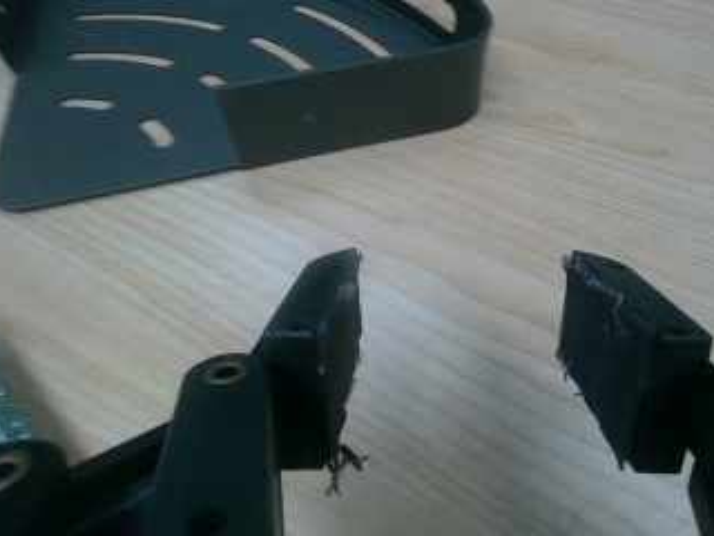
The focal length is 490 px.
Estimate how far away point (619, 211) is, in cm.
20.0
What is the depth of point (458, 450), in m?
0.145
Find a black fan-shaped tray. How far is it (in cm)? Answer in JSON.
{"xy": [172, 90], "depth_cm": 24.0}
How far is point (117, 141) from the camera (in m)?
0.217
